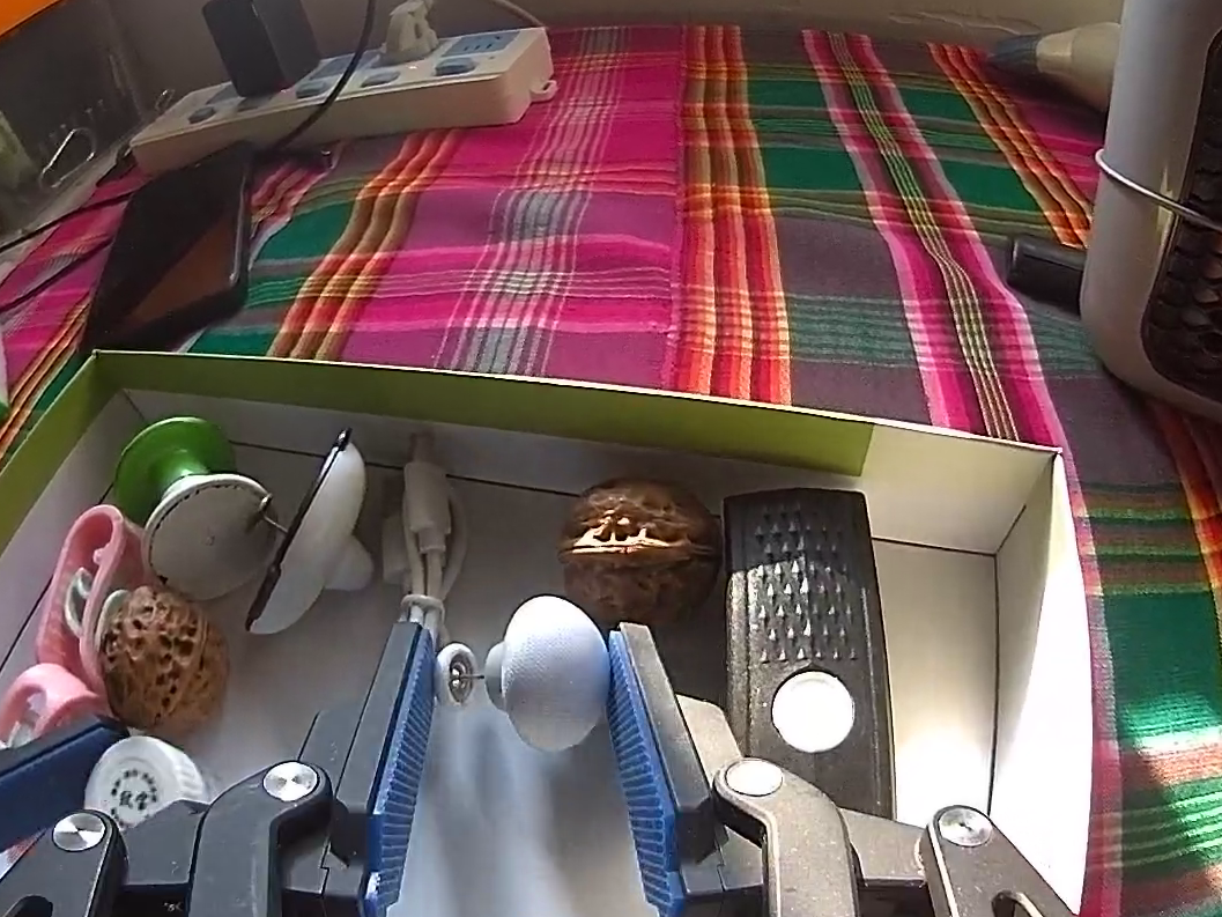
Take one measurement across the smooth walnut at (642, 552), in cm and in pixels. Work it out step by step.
Real span ≈ 2.9 cm
Endpoints: (558, 548), (720, 557)
Span in the image = √((720 - 558)² + (557 - 548)²) = 162 px
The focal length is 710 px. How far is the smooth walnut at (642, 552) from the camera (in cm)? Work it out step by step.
Depth = focal length · real span / span in the image = 710 · 2.9 / 162 = 12.7 cm
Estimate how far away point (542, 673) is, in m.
0.107
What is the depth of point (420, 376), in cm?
14.4
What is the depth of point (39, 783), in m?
0.107
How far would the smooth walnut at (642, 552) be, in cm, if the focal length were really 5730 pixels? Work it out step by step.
Depth = focal length · real span / span in the image = 5730 · 2.9 / 162 = 102.6 cm
